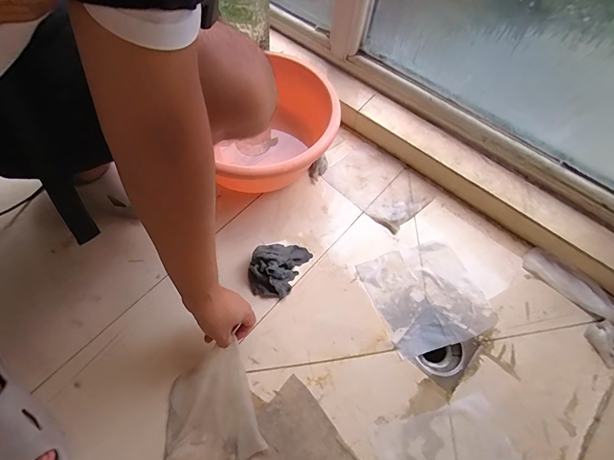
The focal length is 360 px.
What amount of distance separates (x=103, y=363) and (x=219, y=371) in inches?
7.36

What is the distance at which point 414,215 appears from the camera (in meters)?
0.699

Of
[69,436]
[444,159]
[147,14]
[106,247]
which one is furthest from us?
[444,159]

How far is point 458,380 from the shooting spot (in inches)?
22.38

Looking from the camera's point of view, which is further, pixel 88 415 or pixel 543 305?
pixel 543 305

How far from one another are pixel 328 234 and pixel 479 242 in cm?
27.7

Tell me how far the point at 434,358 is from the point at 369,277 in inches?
6.43

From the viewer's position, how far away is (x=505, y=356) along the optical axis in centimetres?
58.5

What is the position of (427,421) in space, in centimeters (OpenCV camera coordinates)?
(17.2, 27.5, 53.3)

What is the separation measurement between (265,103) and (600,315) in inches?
24.58

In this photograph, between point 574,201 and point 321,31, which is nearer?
point 574,201

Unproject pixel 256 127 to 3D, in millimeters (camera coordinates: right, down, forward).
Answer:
(-56, -114, 396)

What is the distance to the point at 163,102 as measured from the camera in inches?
10.87

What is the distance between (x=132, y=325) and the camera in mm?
560

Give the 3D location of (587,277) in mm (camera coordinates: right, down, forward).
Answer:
(466, 80, 639)

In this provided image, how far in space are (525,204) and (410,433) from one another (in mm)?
426

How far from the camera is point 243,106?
376 mm

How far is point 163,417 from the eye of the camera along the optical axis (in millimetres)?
503

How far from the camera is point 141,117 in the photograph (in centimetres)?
28.2

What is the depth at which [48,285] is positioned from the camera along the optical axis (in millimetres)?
575

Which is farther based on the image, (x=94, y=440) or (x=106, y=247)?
(x=106, y=247)

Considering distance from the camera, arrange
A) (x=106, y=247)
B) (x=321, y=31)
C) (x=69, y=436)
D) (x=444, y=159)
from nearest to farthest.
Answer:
(x=69, y=436) < (x=106, y=247) < (x=444, y=159) < (x=321, y=31)

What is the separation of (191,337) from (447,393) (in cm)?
39.7
